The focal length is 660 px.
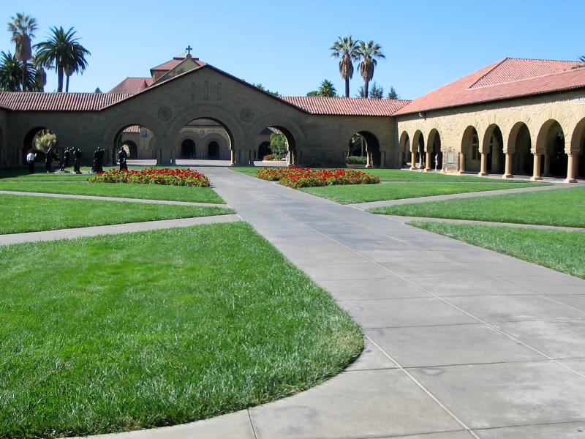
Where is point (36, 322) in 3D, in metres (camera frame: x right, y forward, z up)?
(-2.30, 5.95, -0.92)

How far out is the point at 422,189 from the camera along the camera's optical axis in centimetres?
2569

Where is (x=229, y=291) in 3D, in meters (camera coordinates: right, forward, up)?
(-0.69, 7.18, -0.78)

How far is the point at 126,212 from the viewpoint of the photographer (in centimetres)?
1529

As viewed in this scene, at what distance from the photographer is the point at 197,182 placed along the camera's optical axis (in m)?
25.9

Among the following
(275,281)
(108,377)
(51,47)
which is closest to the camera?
(108,377)

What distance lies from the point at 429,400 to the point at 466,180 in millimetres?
31573

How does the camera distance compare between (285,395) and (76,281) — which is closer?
(285,395)

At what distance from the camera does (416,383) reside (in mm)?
4457

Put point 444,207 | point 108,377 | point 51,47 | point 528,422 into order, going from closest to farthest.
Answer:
point 528,422
point 108,377
point 444,207
point 51,47

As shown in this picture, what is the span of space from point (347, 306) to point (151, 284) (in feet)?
7.92

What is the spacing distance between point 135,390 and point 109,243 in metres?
6.63

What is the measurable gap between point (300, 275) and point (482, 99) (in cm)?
3344

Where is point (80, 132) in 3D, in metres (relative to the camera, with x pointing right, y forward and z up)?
(-16.35, 50.91, 6.67)

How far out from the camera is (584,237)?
1204 centimetres

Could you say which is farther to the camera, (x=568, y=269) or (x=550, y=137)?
(x=550, y=137)

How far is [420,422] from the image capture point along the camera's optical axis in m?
3.88

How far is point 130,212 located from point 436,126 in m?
33.9

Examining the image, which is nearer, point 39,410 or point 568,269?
point 39,410

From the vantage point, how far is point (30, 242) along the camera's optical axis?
10.7 meters

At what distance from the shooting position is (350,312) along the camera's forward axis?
20.9ft

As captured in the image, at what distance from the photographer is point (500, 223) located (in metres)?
14.4

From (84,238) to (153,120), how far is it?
136 ft
